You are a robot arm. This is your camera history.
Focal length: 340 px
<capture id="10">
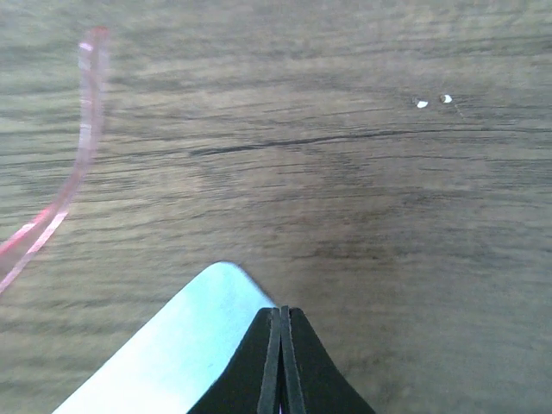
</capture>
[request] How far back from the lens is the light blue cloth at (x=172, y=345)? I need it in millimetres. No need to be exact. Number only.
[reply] 118
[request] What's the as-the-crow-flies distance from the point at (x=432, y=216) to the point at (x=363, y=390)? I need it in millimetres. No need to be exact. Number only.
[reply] 59
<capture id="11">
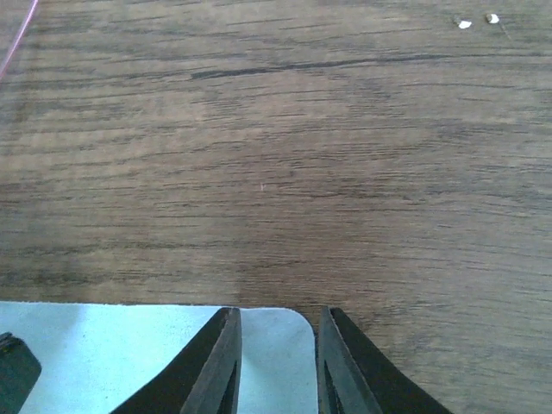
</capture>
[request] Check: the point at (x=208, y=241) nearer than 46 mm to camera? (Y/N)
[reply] N
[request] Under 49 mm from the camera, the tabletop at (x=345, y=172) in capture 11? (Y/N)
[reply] N
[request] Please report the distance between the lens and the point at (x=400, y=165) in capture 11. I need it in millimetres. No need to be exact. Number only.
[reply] 98
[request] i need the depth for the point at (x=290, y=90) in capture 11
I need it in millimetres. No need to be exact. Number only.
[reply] 102
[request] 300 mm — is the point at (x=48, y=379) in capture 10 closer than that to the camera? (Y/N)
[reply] Y
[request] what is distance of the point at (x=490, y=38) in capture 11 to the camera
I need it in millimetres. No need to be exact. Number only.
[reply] 97
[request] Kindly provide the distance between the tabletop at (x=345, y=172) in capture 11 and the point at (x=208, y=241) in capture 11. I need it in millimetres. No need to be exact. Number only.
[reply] 46
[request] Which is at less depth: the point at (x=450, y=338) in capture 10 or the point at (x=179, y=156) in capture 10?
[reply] point at (x=450, y=338) in capture 10
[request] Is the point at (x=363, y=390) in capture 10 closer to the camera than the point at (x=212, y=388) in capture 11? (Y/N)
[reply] N
